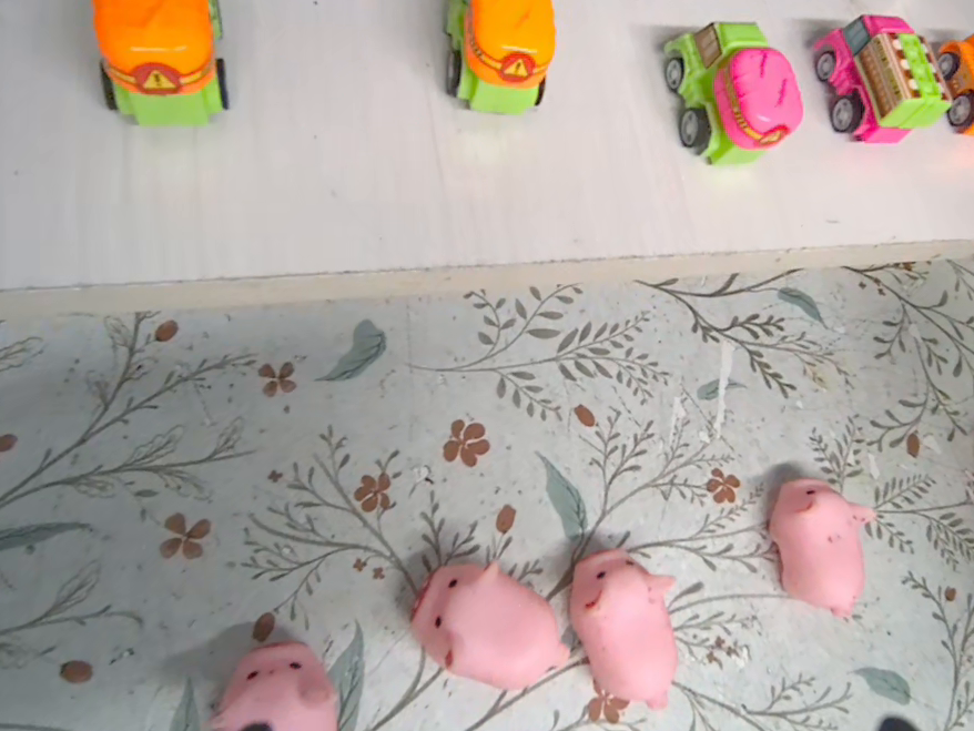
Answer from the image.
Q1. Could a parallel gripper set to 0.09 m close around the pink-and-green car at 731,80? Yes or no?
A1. yes

